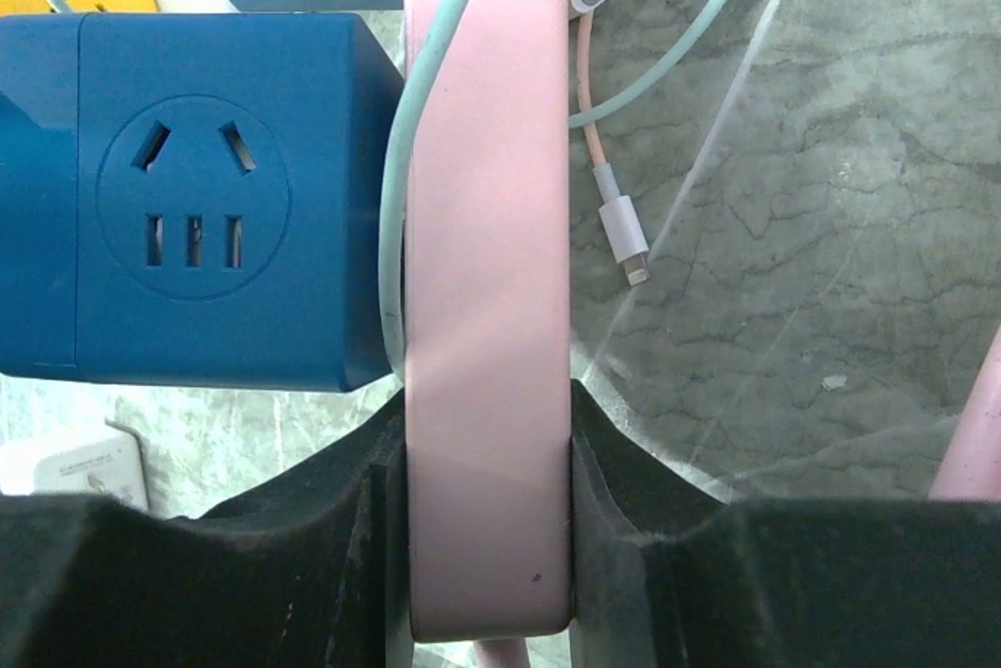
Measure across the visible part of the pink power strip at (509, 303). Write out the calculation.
Real span ≈ 2.6 cm
Edges: (406, 304), (568, 303)
Apparent span = √((568 − 406)² + (304 − 303)²) = 162 px
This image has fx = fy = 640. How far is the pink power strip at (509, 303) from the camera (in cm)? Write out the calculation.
Depth = focal length × real span / apparent span = 640 × 2.6 / 162 = 10.3 cm
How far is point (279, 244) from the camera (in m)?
0.096
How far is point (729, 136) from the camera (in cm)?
13.7
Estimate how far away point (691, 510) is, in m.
0.075
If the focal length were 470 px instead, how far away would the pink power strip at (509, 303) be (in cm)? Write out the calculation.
Depth = focal length × real span / apparent span = 470 × 2.6 / 162 = 7.5 cm
